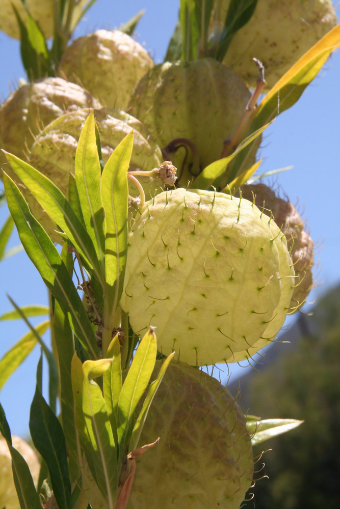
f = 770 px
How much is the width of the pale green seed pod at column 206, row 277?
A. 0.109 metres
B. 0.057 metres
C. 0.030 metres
B. 0.057 metres
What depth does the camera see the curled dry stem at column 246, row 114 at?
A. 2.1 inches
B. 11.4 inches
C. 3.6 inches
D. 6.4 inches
B. 11.4 inches
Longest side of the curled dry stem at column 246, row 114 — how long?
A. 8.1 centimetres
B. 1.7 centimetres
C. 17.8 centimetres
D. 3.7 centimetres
D. 3.7 centimetres
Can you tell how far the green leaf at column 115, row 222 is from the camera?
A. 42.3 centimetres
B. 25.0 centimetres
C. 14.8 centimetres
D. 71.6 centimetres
B. 25.0 centimetres
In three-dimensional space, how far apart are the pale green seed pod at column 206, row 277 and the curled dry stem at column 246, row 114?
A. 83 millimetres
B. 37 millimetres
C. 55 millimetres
A. 83 millimetres
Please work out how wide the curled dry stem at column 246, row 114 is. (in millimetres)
4 millimetres
